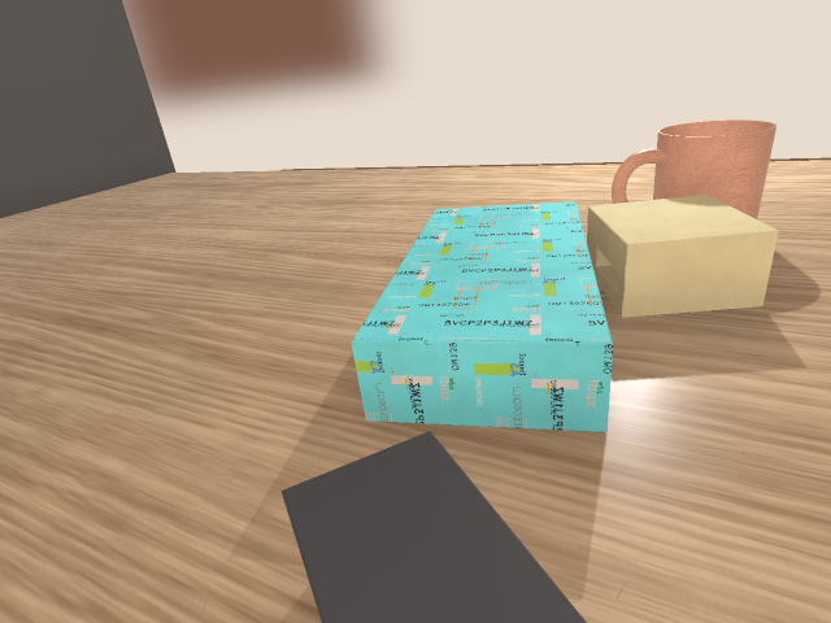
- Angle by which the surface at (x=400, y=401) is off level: 90 deg
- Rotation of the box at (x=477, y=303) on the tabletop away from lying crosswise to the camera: 78 deg
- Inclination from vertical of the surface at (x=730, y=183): 1 deg
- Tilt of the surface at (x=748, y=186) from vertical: 1 deg
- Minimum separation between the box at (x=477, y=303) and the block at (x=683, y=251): 0.6 centimeters
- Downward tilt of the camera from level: 26 deg
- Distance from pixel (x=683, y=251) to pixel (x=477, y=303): 12.4 centimeters
